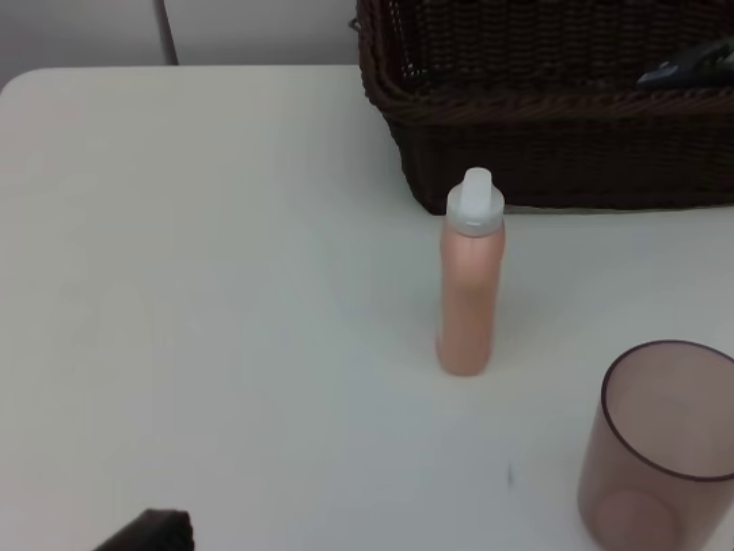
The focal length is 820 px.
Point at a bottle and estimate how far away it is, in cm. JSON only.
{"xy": [471, 280], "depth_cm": 41.3}
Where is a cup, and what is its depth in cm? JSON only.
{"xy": [674, 452], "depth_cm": 40.1}
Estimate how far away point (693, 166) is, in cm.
52.7
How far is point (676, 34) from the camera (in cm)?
64.2
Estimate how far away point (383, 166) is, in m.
0.587
